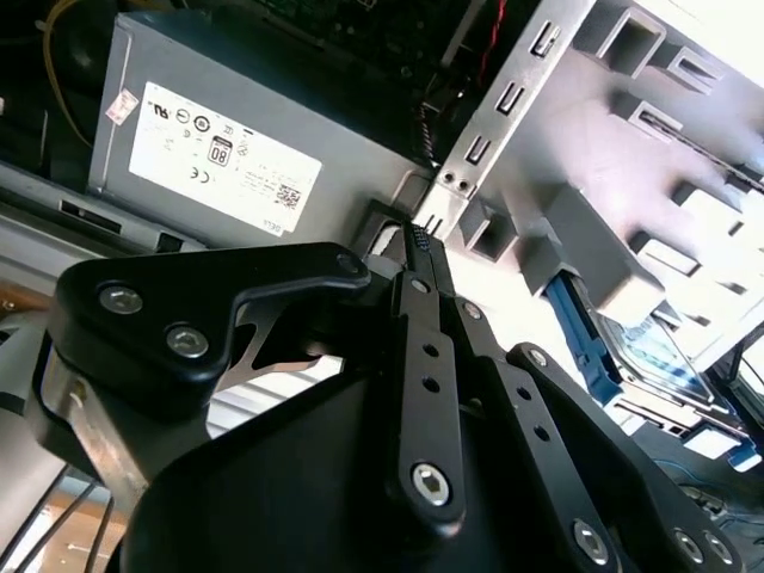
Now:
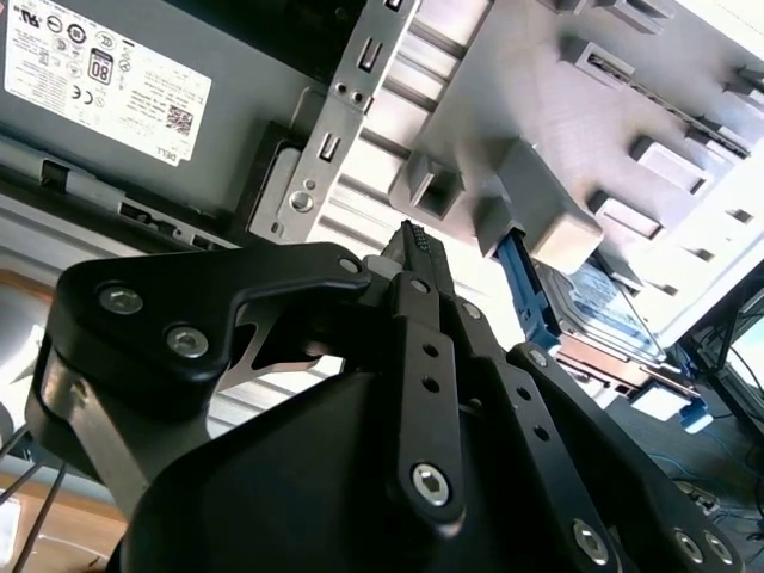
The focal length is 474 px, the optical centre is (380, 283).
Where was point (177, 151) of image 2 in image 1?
[282, 223]
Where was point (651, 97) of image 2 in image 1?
[697, 149]
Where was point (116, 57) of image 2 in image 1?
[235, 144]
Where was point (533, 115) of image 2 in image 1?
[581, 162]
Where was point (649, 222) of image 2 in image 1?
[689, 261]
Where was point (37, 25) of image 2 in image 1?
[167, 117]
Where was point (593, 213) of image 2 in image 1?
[636, 253]
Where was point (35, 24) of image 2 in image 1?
[165, 116]
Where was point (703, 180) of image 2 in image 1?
[742, 223]
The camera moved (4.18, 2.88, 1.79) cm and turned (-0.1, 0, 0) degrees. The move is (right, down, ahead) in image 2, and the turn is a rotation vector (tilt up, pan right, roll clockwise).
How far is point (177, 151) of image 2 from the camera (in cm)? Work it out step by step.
Match in image 1: (282, 223)
Lens distortion: small
Without the rotation = (282, 223) rotated by (0.1, 0, 0) degrees = (282, 222)
Disparity in x = 282 − 177 = 105 px
Pixels from centre = 282 − 380 = -98 px
Depth = (focal length × move right − pixels from centre × move ahead) / disparity = (474 × 4.18 − (-98) × 1.79) / 105 = (1981.32 − (-175.42)) / 105 = 2156.74 / 105 = 20.5 cm
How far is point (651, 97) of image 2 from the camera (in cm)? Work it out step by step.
Match in image 1: (697, 149)
Lens distortion: small
Without the rotation = (697, 149) rotated by (0.1, 0, 0) degrees = (697, 148)
Disparity in y = 148 − 97 = 51 px
Pixels from centre = 148 − 283 = -135 px
Depth = (focal length × move down − pixels from centre × move ahead) / disparity = (474 × 2.88 − (-135) × 1.79) / 51 = (1365.12 − (-241.65)) / 51 = 1606.77 / 51 = 31.5 cm
